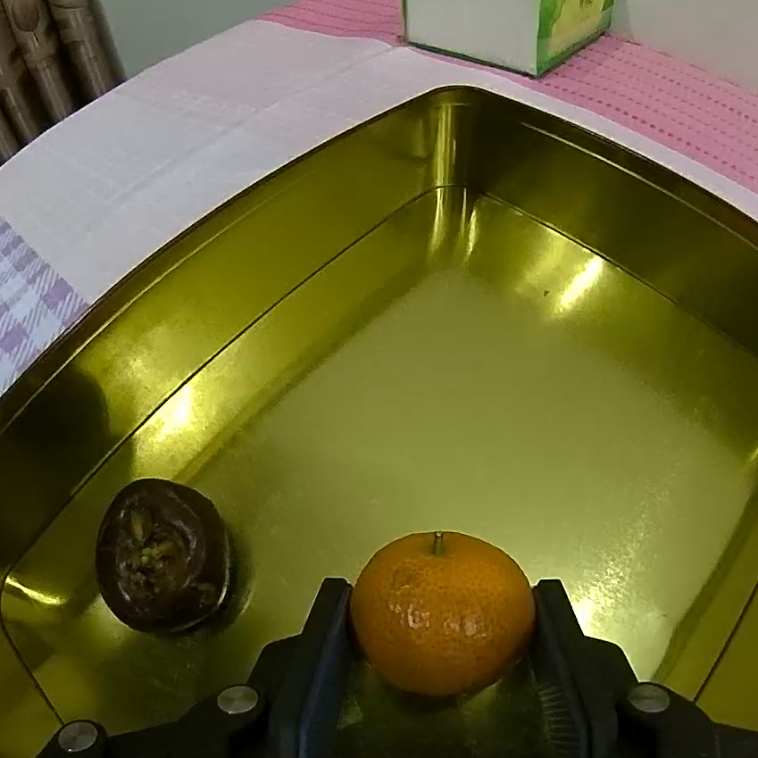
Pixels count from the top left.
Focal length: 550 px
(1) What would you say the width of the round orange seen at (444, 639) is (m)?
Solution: Just about 0.036 m.
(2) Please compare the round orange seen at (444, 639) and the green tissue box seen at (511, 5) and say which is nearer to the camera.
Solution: That's the round orange.
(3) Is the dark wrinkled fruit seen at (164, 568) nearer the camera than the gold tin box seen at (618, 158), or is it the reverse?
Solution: It looks like the dark wrinkled fruit is nearer.
